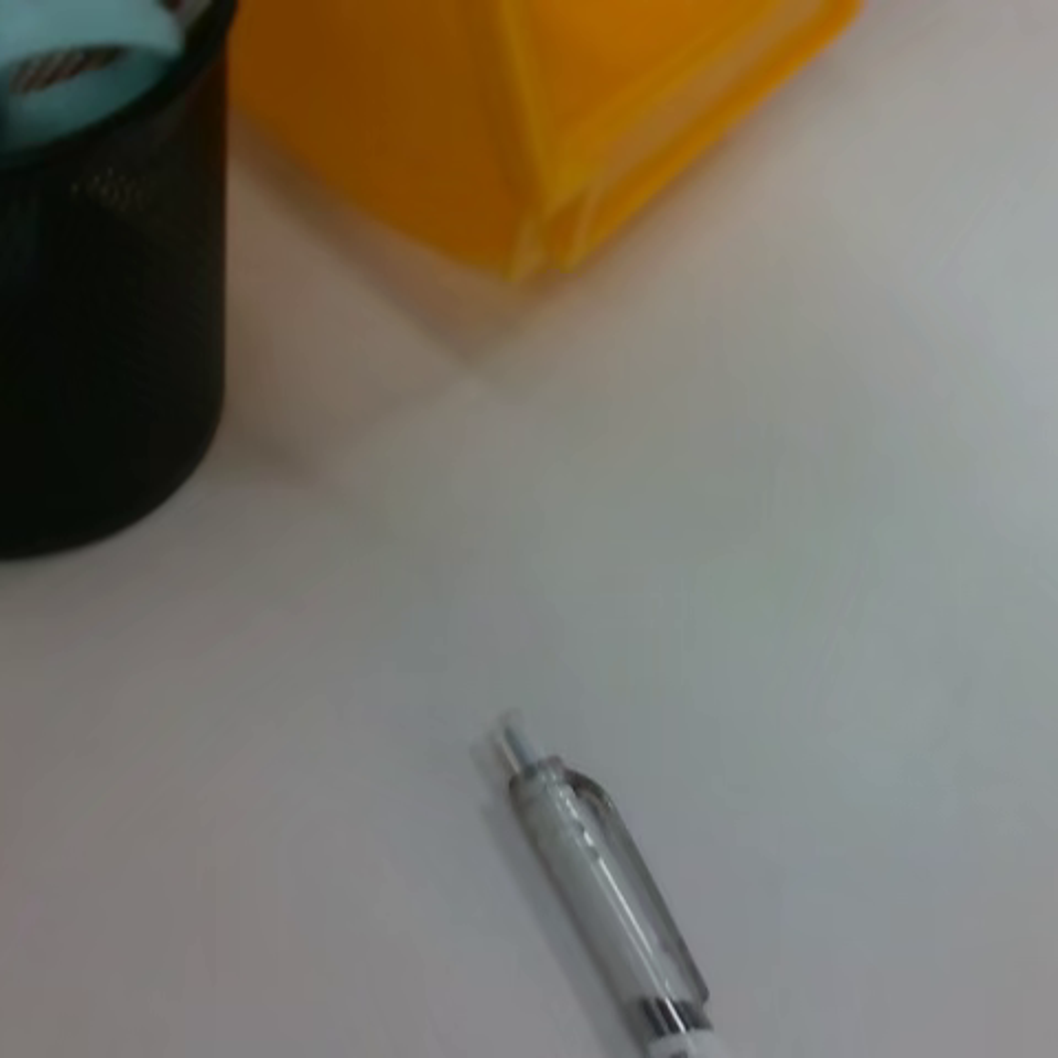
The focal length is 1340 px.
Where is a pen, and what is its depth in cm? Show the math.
Pixel: (591, 858)
Endpoints: (570, 912), (647, 870)
Size in the image = sqrt((647 - 570)^2 + (912 - 870)^2) = 88 px
Real size: about 1.7 cm
Depth = focal length * real size / size in the image = 1340 * 1.7 / 88 = 25.9 cm
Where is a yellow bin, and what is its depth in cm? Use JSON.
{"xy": [503, 131], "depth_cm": 22.6}
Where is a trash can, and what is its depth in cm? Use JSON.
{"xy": [62, 263], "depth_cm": 17.8}
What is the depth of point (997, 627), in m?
0.29
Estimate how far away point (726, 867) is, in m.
0.25
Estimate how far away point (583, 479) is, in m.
0.28
